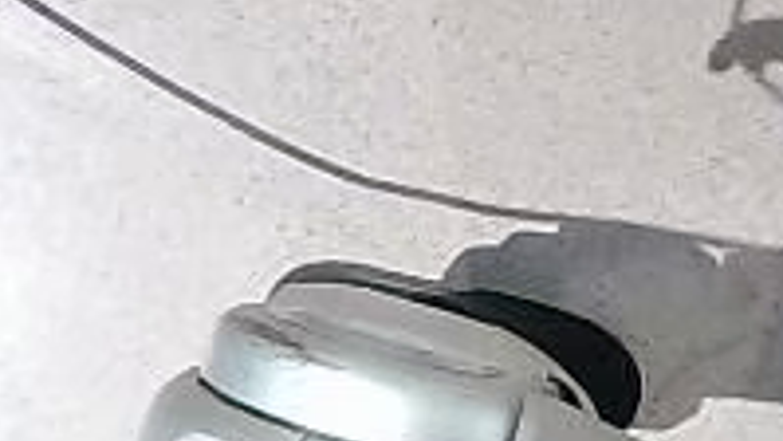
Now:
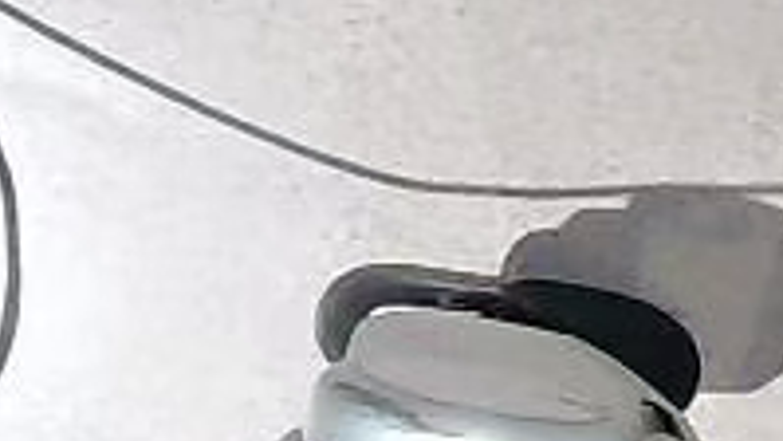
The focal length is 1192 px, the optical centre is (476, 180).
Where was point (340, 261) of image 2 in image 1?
[292, 256]
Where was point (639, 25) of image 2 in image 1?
[607, 52]
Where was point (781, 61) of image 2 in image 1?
[741, 100]
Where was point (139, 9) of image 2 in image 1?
out of view
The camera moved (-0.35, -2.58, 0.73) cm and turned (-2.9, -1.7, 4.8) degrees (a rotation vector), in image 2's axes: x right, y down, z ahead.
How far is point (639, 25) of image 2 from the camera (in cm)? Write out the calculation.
Match in image 1: (607, 52)
Lens distortion: small
Corrected for the turn = (607, 52) rotated by (2.9, 1.7, -4.8) degrees = (630, -22)
Shift in y = -22 - 25 = -47 px
Pixels from centre = -22 - 180 = -202 px
Depth = (focal length * move down - pixels from centre * move ahead) / shift = (1192 * (-2.58) - (-202) * 0.73) / (-47) = (-3075.36 - (-147.46)) / (-47) = -2927.9 / (-47) = 62.3 cm
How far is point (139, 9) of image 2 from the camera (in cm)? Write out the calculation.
Match in image 1: out of view, so can't triangulate
Estimated depth ≈ 55.3 cm
